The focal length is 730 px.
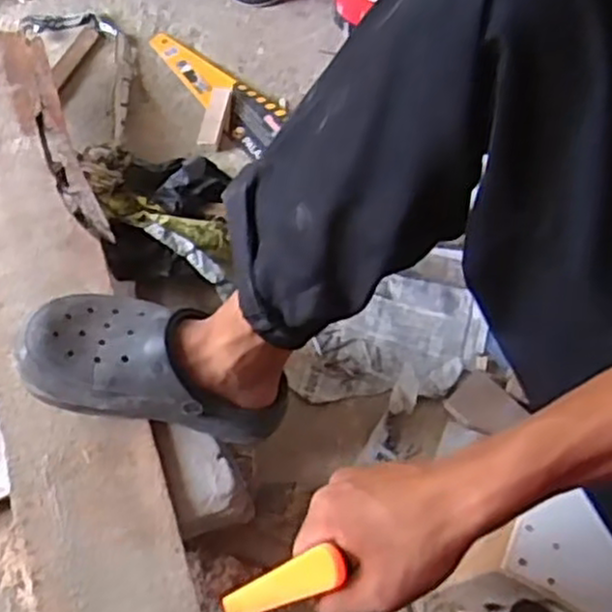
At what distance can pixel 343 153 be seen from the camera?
512 mm

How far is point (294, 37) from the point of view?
1113mm

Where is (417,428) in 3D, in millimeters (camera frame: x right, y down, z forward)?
(116, 130, 846)

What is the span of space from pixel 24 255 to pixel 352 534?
1.702 ft

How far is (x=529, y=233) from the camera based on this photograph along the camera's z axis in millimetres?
505

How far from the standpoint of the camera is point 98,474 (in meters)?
0.701

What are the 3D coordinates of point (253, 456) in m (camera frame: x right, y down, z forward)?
(-0.061, 0.160, 0.814)

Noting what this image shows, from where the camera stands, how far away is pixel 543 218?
0.489 meters

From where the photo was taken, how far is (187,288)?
88.6cm

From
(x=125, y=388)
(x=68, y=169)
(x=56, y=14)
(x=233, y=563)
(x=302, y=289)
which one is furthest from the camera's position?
(x=56, y=14)

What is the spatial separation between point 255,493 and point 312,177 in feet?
1.280

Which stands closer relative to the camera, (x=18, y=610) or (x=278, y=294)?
(x=278, y=294)

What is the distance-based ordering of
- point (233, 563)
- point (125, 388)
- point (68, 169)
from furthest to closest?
point (68, 169) > point (233, 563) > point (125, 388)

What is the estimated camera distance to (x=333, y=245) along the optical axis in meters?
0.549

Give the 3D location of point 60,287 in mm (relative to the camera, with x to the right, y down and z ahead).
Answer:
(-273, -20, 783)

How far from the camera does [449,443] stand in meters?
0.832

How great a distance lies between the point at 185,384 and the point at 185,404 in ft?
0.076

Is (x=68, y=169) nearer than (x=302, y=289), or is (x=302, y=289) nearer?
(x=302, y=289)

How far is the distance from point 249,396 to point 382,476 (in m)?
0.270

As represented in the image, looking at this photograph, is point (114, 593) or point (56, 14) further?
point (56, 14)

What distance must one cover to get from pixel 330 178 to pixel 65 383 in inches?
12.75

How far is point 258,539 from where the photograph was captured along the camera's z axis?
2.538 ft

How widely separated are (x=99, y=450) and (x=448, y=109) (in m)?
0.466
